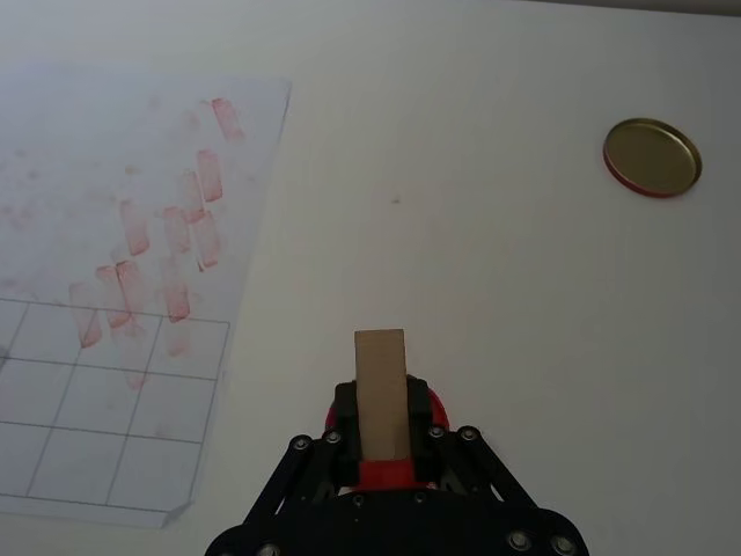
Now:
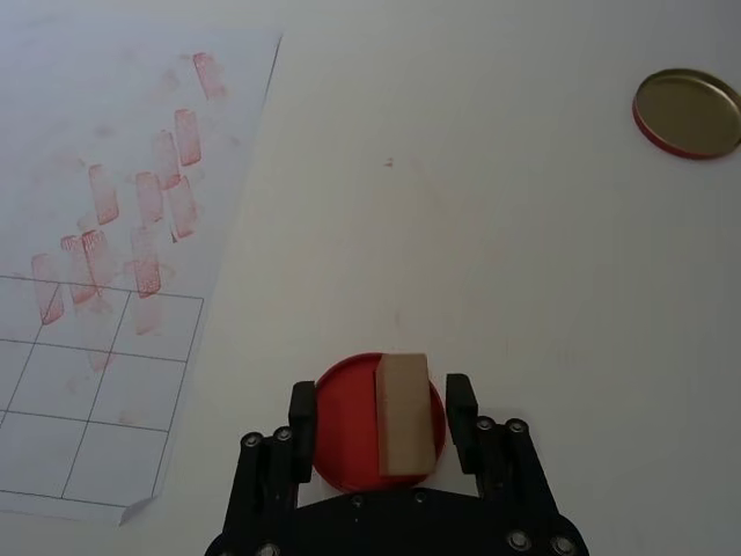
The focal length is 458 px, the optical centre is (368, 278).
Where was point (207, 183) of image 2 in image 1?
[229, 218]
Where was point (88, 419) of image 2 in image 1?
[127, 433]
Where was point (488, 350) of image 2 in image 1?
[483, 366]
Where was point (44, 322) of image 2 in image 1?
[83, 345]
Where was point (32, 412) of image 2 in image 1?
[76, 428]
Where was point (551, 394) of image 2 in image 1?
[539, 404]
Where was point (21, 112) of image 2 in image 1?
[55, 152]
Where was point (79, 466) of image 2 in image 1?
[121, 476]
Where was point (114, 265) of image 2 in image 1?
[146, 293]
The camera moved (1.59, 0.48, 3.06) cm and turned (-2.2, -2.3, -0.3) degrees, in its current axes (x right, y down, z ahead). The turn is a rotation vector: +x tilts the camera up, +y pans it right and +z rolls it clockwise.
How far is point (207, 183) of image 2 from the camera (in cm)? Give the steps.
In image 1: (229, 218)
Lens distortion: small
With the camera's turn undone = (229, 218) rotated by (2.2, 2.3, 0.3) degrees = (248, 200)
Disparity in x = 248 − 207 = 41 px
Pixels from centre = 248 − 368 = -120 px
Depth = (focal length × move right − pixels from centre × move ahead) / disparity = (458 × 1.59 − (-120) × 3.06) / 41 = (728.22 − (-367.2)) / 41 = 1095.42 / 41 = 26.7 cm
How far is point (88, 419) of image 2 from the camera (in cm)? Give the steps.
In image 1: (127, 433)
Lens distortion: small
With the camera's turn undone = (127, 433) rotated by (2.2, 2.3, 0.3) degrees = (152, 410)
Disparity in x = 152 − 88 = 64 px
Pixels from centre = 152 − 368 = -216 px
Depth = (focal length × move right − pixels from centre × move ahead) / disparity = (458 × 1.59 − (-216) × 3.06) / 64 = (728.22 − (-660.96)) / 64 = 1389.18 / 64 = 21.7 cm
